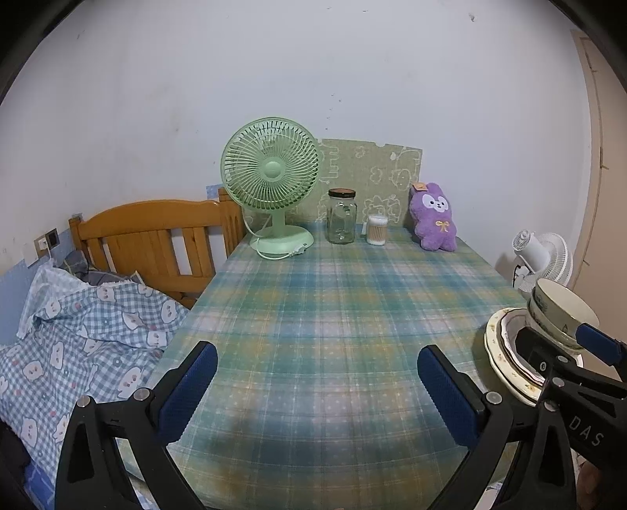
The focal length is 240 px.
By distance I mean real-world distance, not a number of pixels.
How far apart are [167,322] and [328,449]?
2.386ft

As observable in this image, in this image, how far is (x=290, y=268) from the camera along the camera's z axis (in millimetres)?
518

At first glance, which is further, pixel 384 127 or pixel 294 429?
pixel 384 127

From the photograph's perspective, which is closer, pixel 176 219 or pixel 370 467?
pixel 370 467

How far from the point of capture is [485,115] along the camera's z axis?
531 millimetres

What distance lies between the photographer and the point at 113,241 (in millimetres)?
745

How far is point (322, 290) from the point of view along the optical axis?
0.449 m

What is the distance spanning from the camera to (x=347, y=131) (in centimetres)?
61.4

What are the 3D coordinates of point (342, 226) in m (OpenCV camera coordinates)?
(0.068, -0.122, 0.614)

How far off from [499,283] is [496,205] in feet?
1.381

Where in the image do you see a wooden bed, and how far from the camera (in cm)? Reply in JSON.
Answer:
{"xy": [156, 239], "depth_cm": 74.9}

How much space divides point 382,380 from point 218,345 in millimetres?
229

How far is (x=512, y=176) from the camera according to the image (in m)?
0.625

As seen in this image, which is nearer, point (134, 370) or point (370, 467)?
point (370, 467)

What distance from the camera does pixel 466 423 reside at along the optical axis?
0.192ft

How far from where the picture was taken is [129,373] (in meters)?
0.409

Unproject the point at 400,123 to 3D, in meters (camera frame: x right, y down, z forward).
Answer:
(0.253, -0.451, 0.590)

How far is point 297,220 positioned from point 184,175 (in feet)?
1.376
